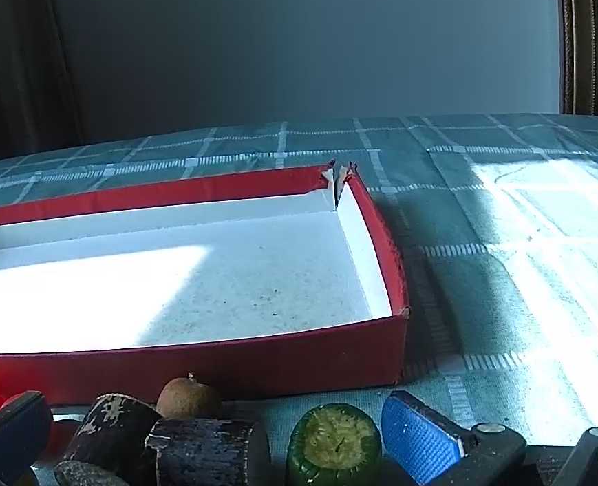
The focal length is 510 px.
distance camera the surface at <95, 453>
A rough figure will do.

0.15 m

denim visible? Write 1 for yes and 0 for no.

0

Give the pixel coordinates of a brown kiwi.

<188, 400>

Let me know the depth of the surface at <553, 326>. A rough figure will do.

0.24 m

